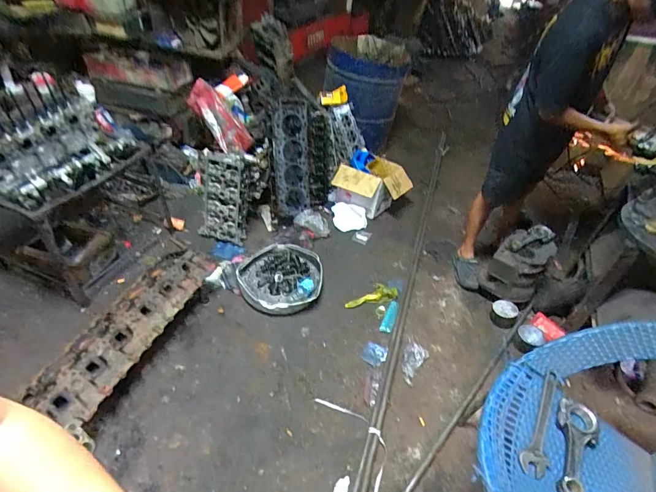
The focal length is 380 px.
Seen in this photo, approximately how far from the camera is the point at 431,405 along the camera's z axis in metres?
1.54

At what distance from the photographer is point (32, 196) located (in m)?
1.40

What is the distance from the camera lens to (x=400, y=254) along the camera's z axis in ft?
7.17

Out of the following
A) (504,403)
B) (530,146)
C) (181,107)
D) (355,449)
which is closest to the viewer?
(504,403)

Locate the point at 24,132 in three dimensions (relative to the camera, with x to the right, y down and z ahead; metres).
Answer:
(-1.181, -0.443, 1.465)

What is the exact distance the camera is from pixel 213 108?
222.0cm

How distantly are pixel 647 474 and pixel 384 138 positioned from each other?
2.30m

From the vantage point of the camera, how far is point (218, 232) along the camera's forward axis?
82.98 inches

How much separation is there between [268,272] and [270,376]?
1.854ft

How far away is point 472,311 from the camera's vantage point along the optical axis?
1907 millimetres

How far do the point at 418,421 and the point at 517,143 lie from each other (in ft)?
4.01

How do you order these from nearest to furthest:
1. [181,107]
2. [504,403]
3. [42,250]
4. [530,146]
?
[504,403] → [530,146] → [42,250] → [181,107]

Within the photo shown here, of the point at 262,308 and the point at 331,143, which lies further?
the point at 331,143

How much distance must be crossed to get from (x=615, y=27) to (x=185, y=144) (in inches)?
89.19

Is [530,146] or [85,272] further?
[85,272]

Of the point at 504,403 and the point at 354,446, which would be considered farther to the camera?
the point at 354,446

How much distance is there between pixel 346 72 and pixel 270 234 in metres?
1.15

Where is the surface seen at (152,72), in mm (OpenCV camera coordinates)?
(-1095, -1087, 2351)

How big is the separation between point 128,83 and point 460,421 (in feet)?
8.62

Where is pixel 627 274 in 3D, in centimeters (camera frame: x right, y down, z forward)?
(121.3, 11.5, 152.3)

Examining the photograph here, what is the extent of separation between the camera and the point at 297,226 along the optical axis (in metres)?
2.20

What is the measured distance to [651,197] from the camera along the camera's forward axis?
57.73 inches

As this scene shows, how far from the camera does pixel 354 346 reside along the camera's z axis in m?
1.73
